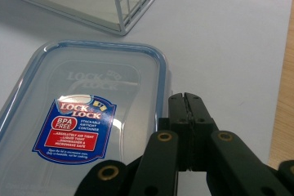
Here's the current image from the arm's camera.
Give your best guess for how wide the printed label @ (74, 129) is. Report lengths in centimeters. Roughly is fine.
I'd put it at 5cm.

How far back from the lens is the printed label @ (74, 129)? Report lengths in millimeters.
Roughly 136mm from the viewpoint.

